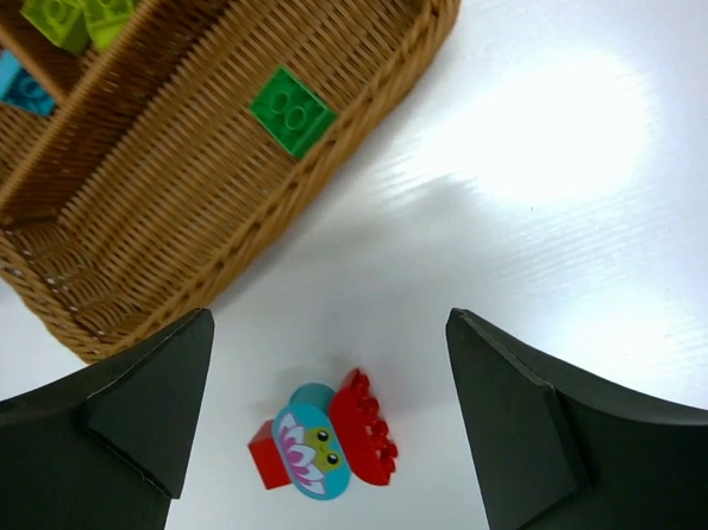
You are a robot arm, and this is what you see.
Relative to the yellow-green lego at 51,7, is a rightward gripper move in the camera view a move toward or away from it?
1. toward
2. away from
2
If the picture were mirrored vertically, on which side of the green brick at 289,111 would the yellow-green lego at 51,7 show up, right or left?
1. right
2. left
2
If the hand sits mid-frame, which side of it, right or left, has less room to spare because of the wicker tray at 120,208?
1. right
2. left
2
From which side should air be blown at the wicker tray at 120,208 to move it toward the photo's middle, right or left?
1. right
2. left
2
